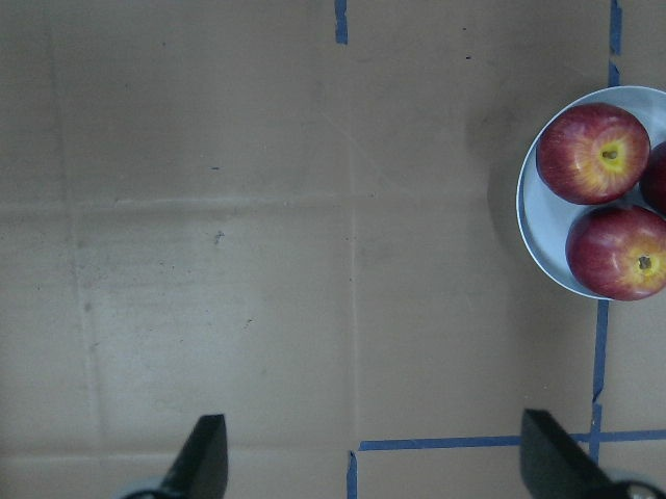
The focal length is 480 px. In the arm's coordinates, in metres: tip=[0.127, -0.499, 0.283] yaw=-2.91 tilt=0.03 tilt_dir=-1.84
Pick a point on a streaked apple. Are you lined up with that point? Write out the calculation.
Streaked apple: pixel (593, 150)
Where the gripper would land: (347, 290)
Offset right in the image ≈ 0.179 m
Offset up in the image ≈ 0.112 m
Image right, in the arm's axes = (cos(yaw), sin(yaw)) = (cos(-2.91), sin(-2.91)) = (-0.973, -0.230)
Image up, in the arm's axes = (-sin(yaw), cos(yaw)) = (0.230, -0.973)
Move = offset right × image right + offset up × image up = 0.179 × (-0.973, -0.230) + 0.112 × (0.230, -0.973) = (-0.148, -0.150) m
Target = tip + move = (0.127, -0.499) + (-0.148, -0.150) = (-0.021, -0.649) m
Length of the move = √((-0.148)² + (-0.150)²) = 0.211 m
Lined up (within 0.02 m)? 0.211 ≥ 0.02, so no
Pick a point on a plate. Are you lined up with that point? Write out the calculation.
Plate: pixel (546, 217)
Where the gripper would land: (347, 290)
Offset right in the image ≈ 0.173 m
Offset up in the image ≈ 0.062 m
Image right, in the arm's axes = (cos(yaw), sin(yaw)) = (cos(-2.91), sin(-2.91)) = (-0.973, -0.230)
Image up, in the arm's axes = (-sin(yaw), cos(yaw)) = (0.230, -0.973)
Move = offset right × image right + offset up × image up = 0.173 × (-0.973, -0.230) + 0.062 × (0.230, -0.973) = (-0.154, -0.100) m
Target = tip + move = (0.127, -0.499) + (-0.154, -0.100) = (-0.027, -0.599) m
Length of the move = √((-0.154)² + (-0.100)²) = 0.184 m
Lined up (within 0.02 m)? 0.184 ≥ 0.02, so no
